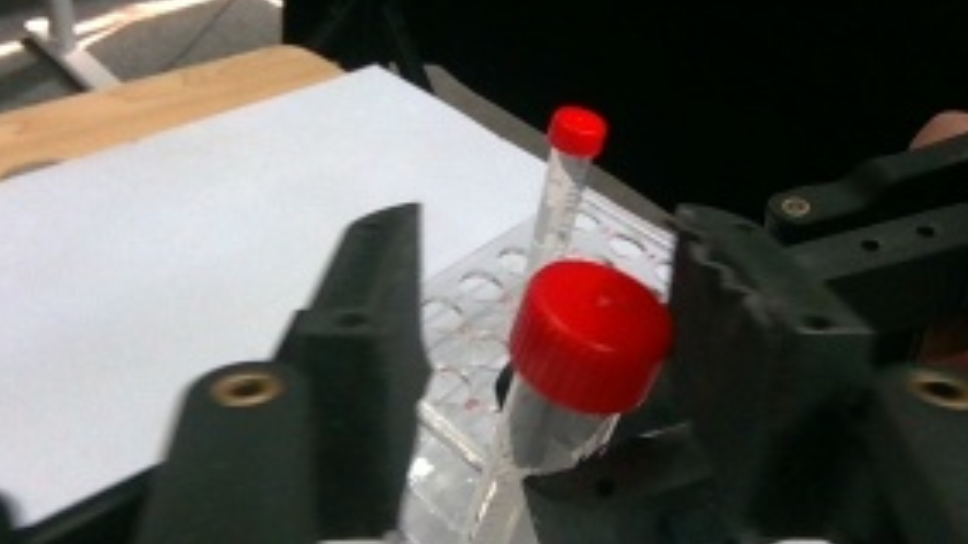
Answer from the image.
Would the red cap at x=594, y=321 go between two walls 0.3 inches apart? Return a boolean.
false
What's the distance from my viewpoint to the red cap at x=594, y=321, in inches?
3.9 inches
